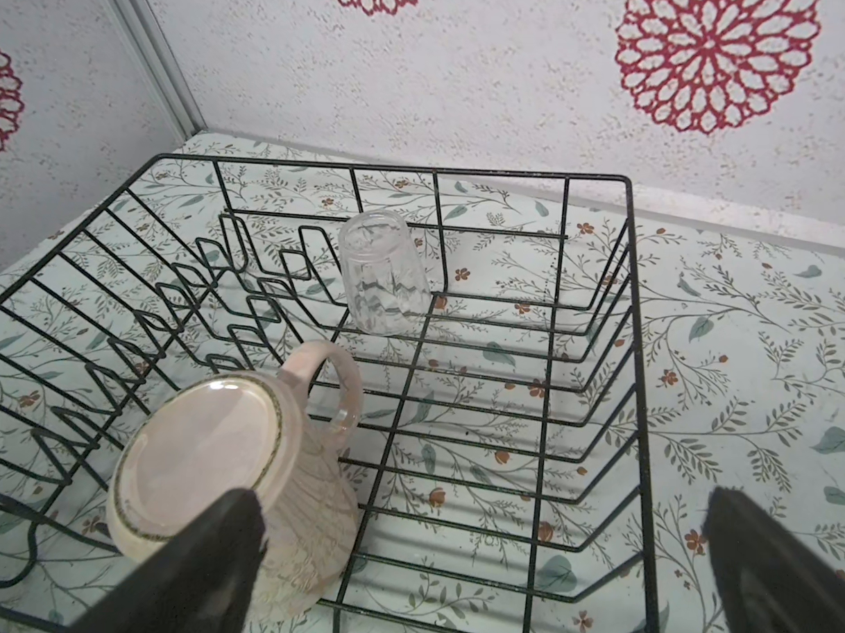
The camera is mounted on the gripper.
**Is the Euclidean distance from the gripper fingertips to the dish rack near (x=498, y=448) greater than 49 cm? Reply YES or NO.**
NO

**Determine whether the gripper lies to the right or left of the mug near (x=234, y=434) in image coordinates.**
right

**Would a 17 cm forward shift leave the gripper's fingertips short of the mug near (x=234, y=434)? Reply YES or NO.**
NO

